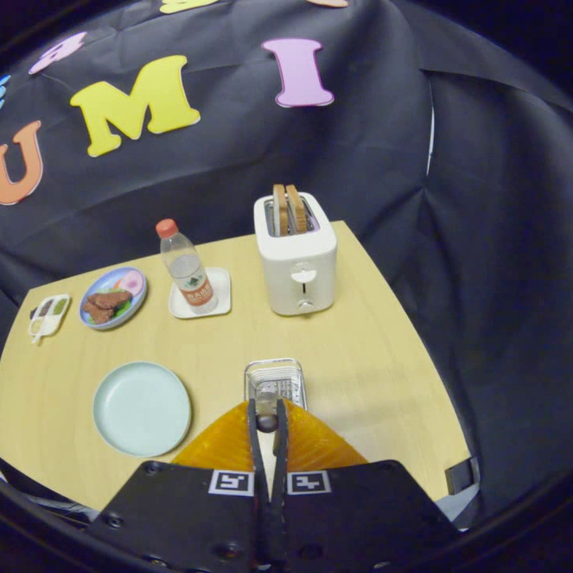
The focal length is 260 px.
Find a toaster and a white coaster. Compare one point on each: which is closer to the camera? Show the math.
Toaster: at (298, 253), depth ≈ 36.5 cm
White coaster: at (181, 309), depth ≈ 51.8 cm
Depths: 36.5 < 51.8
Closer: toaster
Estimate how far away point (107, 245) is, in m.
0.733
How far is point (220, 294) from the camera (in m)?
0.536
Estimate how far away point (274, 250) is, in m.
0.374
